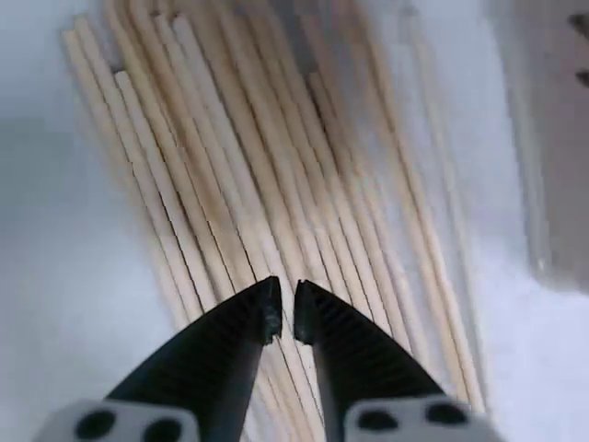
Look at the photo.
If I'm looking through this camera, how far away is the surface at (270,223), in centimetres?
approx. 17.0 centimetres
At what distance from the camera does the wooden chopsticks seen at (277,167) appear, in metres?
approx. 0.164 metres
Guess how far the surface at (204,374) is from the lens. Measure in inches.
approx. 3.4 inches
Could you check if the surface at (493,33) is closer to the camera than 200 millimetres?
yes
